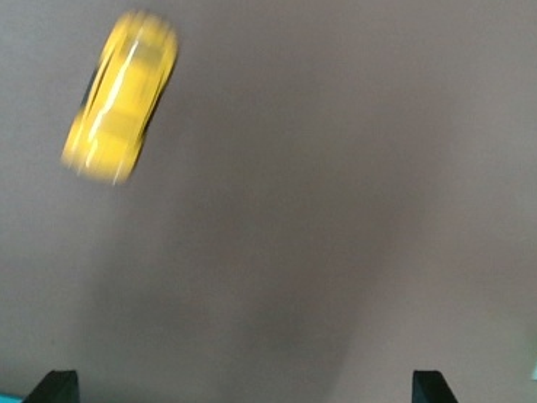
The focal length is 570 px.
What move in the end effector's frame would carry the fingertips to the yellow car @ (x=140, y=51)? 8.4 centimeters to the left, then 12.0 centimeters up, then 22.0 centimeters forward
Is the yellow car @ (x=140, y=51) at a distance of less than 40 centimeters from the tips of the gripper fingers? yes
